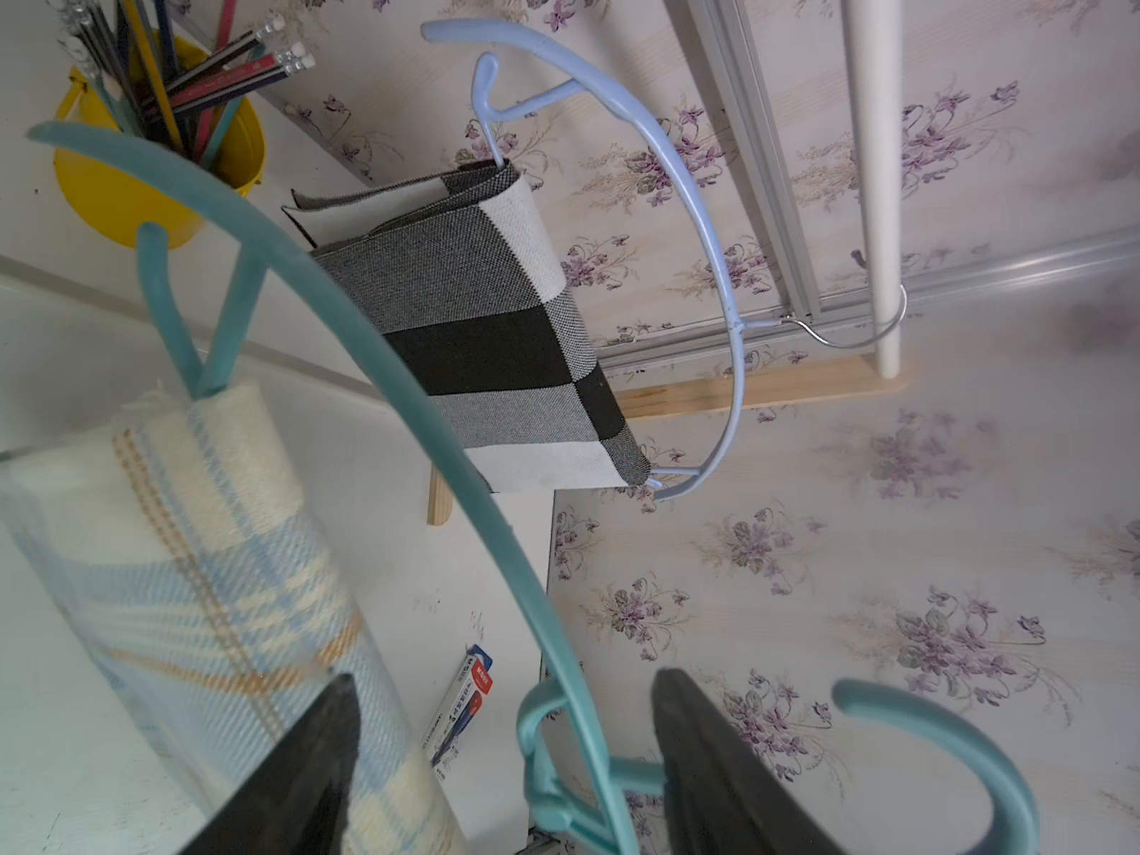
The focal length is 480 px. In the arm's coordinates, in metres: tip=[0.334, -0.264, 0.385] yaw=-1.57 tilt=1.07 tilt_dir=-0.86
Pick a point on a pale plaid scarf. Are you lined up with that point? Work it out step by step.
Pale plaid scarf: pixel (192, 563)
Where the gripper would land, going straight down: (268, 621)
Error right in the image: about -0.017 m
Error up in the image: about 0.017 m
Image right, in the arm's axes = (cos(yaw), sin(yaw)) = (cos(-1.57), sin(-1.57)) = (0.001, -1.000)
Image up, in the arm's axes = (-sin(yaw), cos(yaw)) = (1.000, 0.001)
Move = error right * image right + error up * image up = -0.017 * (0.001, -1.000) + 0.017 * (1.000, 0.001) = (0.017, 0.017) m
New position = tip + move = (0.334, -0.264) + (0.017, 0.017) = (0.351, -0.247) m
Length of the move = sqrt(0.017^2 + 0.017^2) = 0.024 m
Lined up (within 0.02 m)? 0.024 >= 0.02, so no
